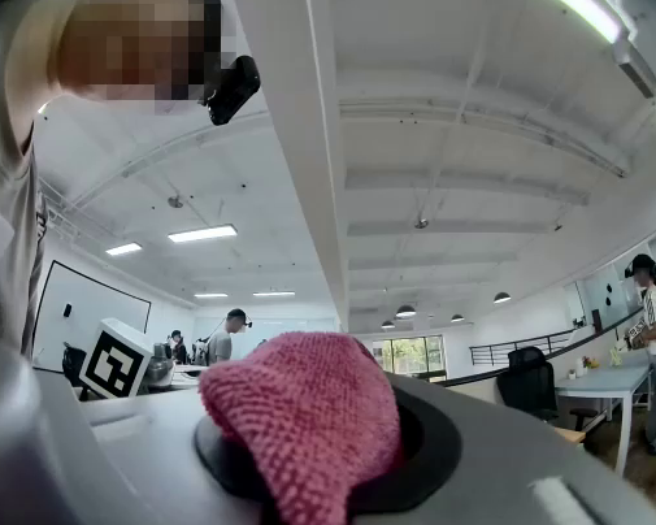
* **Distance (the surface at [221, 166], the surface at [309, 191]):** 2.27 metres
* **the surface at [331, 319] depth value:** 6.19 metres
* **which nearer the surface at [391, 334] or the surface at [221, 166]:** The surface at [221, 166]
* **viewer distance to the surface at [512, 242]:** 4.30 metres
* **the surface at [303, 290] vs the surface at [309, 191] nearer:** The surface at [309, 191]
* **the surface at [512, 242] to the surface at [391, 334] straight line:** 5.24 metres
